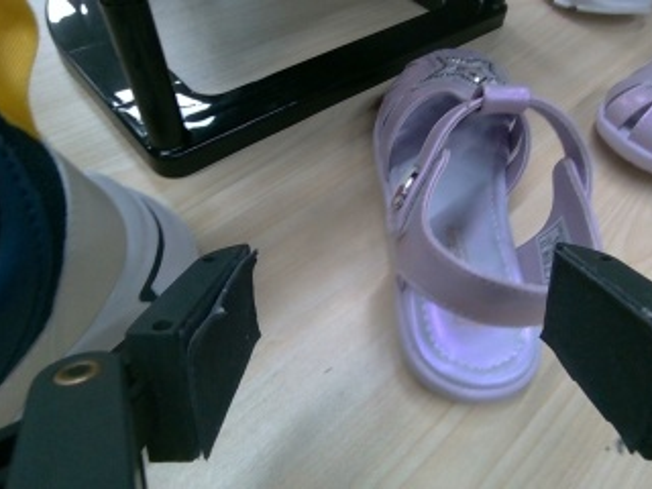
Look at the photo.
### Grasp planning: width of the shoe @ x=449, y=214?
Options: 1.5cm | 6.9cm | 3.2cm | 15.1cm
6.9cm

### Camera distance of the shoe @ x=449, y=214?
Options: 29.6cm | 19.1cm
19.1cm

